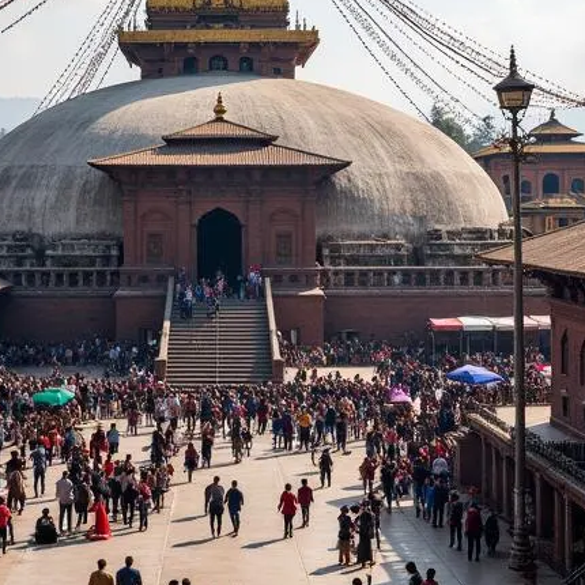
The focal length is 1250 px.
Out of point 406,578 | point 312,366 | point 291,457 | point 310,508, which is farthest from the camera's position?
point 312,366

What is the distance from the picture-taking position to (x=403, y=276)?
55509 millimetres

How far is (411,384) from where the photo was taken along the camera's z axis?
147ft

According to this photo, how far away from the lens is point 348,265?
5582 centimetres

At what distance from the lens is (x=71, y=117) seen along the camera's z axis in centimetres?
6599

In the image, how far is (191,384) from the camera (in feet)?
147

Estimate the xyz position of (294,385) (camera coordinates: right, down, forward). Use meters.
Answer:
(0.04, 3.12, 42.44)

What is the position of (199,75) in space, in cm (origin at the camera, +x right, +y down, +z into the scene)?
(-532, -1240, 7051)

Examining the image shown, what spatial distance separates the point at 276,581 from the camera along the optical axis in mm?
24634

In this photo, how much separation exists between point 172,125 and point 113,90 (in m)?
9.52

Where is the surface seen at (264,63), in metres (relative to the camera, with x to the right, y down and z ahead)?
(-1.64, -13.53, 73.01)

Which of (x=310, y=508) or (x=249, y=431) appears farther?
(x=249, y=431)

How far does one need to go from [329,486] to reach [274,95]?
3462cm

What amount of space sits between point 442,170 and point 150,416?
2745cm

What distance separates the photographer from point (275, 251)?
5448 centimetres

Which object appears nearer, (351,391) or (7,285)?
(351,391)

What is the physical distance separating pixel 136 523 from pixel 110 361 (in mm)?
21196

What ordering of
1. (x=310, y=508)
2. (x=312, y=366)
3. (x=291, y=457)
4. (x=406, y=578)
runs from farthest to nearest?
(x=312, y=366) > (x=291, y=457) > (x=310, y=508) > (x=406, y=578)

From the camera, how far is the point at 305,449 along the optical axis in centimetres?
3738

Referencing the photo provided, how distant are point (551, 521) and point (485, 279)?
28.8 m

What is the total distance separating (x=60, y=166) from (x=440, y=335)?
2067cm

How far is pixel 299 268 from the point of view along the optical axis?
5401 centimetres

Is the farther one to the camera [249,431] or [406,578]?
[249,431]
